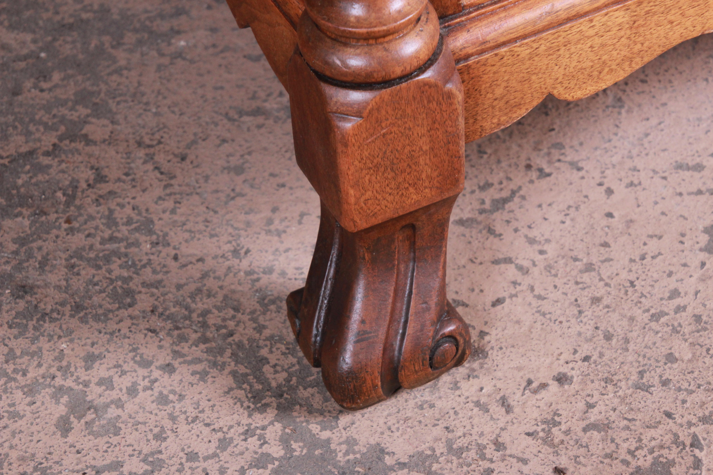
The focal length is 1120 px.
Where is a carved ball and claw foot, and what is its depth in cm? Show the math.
Position in the image: (378, 306)
Opposite edges: (353, 409), (404, 215)
Size in the image = √((404 − 353)² + (409 − 215)²) = 201 px
Physical size ≈ 10.5 cm
Distance from the camera = focal length × physical size / size in the image = 1120 × 10.5 / 201 = 58.5 cm
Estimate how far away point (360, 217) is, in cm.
52.0
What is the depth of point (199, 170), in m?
0.746
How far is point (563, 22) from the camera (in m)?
0.557
